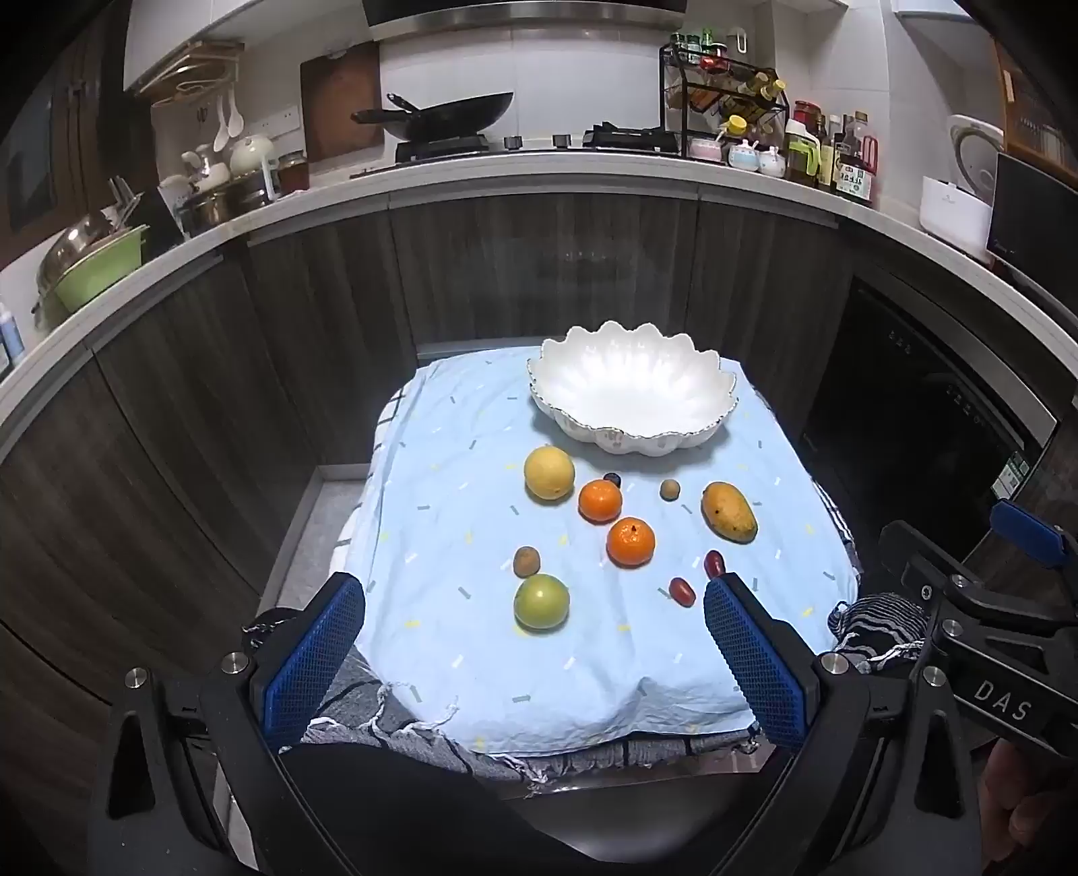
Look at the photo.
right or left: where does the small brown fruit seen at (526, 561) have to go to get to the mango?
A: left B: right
B
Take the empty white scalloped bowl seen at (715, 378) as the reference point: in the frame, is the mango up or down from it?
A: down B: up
A
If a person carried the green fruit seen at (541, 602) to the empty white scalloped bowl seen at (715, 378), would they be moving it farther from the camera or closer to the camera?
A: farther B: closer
A
